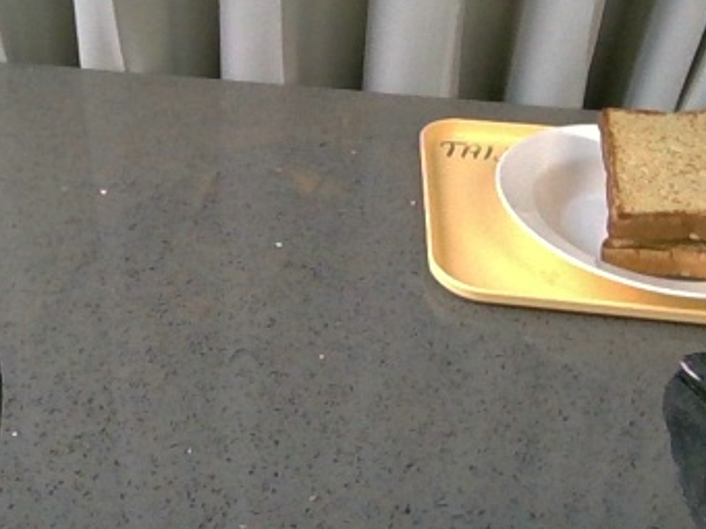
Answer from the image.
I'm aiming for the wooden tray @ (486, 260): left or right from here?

Right, judging by the image.

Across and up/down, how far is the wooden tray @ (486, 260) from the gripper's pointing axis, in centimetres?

It's 14.0 centimetres to the right and 22.6 centimetres down.

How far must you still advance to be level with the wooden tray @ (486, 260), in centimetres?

Estimated 35.8 centimetres.

